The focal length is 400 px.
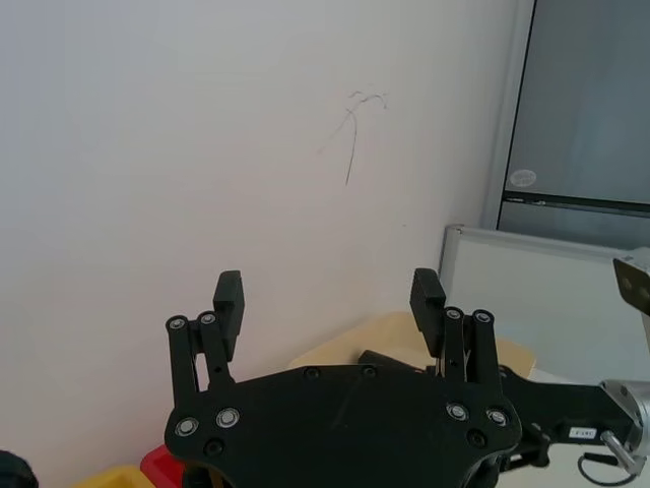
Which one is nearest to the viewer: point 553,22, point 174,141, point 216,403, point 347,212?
point 216,403

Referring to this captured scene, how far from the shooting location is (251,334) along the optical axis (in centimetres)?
51.2

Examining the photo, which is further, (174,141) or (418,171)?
(418,171)

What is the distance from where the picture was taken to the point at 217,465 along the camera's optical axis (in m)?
0.10

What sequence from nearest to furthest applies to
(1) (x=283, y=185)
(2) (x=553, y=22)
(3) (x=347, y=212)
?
(1) (x=283, y=185), (3) (x=347, y=212), (2) (x=553, y=22)

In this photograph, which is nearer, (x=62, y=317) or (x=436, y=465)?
(x=436, y=465)

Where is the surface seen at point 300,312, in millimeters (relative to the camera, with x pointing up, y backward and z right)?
(-109, -588, -39)

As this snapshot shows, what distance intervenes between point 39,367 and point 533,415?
15.76 inches

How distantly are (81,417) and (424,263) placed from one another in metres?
0.73

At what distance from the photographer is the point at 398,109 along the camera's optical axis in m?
0.68

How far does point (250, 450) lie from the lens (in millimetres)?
101

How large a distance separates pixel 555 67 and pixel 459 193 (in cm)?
46.5

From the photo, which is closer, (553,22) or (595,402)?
(595,402)

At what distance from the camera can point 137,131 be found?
341 mm

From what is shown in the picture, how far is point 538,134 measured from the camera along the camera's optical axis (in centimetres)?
112.9

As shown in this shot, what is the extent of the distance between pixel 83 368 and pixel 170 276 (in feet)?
0.35

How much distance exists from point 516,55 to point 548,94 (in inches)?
5.52

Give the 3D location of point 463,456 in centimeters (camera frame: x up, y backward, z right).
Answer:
(-5.4, -9.8, 3.4)

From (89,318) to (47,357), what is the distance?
0.135 feet

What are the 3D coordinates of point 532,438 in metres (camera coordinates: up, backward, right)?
(-0.158, -0.312, 0.162)

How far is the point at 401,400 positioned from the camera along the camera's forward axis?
0.370ft

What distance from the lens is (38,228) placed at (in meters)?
0.30

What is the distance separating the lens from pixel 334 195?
1.941 ft
